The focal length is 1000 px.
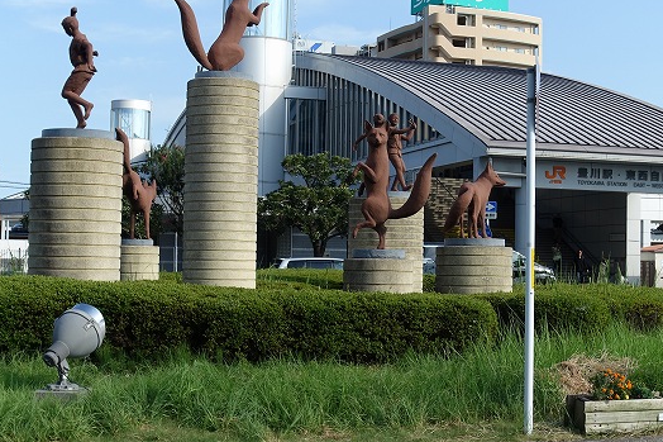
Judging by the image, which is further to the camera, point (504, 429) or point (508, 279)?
point (508, 279)

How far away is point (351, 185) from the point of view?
45.4 m

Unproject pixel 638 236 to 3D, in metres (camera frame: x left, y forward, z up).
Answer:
(-13.92, 45.02, -0.69)

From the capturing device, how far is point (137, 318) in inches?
405

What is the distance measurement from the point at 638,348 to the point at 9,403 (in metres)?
5.44

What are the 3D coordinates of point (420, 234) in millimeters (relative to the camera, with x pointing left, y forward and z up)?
(-1735, 19474, -270)

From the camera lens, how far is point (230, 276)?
1393 cm

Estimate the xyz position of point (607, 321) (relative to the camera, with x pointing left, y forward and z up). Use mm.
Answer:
(-3111, 11187, -1125)

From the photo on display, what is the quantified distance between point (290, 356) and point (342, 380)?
6.27 ft

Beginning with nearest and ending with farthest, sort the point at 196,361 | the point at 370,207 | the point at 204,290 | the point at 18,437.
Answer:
the point at 18,437
the point at 196,361
the point at 204,290
the point at 370,207

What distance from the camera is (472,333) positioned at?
10.4 metres

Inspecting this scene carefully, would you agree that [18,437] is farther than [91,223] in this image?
No

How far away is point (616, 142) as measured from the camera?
3673cm

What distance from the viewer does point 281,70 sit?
58.1 meters

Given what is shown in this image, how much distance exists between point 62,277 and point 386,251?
159 inches

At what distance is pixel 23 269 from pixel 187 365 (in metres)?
21.4

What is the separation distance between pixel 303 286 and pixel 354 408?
6.49m

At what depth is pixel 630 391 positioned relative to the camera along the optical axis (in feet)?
25.4

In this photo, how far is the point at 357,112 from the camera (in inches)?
2038

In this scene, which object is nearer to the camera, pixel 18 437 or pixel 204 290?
pixel 18 437

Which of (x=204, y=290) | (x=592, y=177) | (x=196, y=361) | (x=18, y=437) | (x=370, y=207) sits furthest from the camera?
(x=592, y=177)

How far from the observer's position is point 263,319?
1011 cm

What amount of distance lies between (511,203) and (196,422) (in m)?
44.4
